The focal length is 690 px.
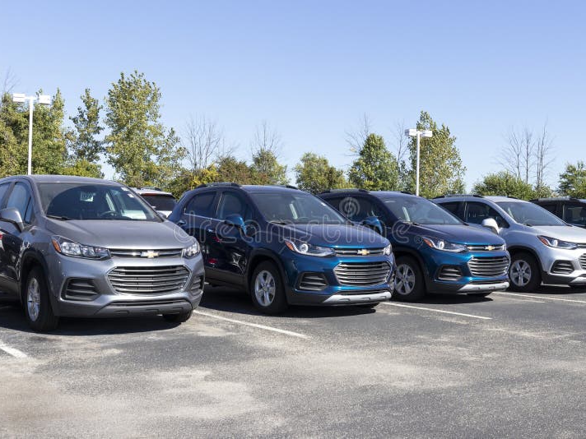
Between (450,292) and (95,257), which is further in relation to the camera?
(450,292)

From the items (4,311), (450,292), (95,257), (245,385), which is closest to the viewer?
(245,385)

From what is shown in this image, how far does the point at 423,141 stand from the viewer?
56.7 m

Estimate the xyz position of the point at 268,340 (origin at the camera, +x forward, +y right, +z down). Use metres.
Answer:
(7.37, -0.26, 1.30)

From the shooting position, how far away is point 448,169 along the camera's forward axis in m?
57.1

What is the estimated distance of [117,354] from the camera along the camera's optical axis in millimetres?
6520

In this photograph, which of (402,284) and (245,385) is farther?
(402,284)

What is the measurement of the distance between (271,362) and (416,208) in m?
6.10

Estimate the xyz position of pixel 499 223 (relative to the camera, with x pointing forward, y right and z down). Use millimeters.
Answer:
(13245, 3973, 71)

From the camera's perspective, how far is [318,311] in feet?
31.2

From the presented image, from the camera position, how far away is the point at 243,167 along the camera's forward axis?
150 ft

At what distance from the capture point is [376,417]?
472 centimetres

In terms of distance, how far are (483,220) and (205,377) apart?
827 cm

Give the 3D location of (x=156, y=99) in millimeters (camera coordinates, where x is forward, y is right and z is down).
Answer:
(61495, -12142, -10749)

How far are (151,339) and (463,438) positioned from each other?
3934mm

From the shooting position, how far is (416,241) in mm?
10666

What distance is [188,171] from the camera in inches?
1965

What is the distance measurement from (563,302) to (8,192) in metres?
8.42

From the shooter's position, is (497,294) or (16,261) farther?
(497,294)

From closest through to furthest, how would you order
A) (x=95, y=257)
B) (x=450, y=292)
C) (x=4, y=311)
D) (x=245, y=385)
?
(x=245, y=385), (x=95, y=257), (x=4, y=311), (x=450, y=292)

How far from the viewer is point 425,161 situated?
5624 centimetres

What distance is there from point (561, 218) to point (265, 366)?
1109 centimetres

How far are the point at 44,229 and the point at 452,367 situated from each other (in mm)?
4492
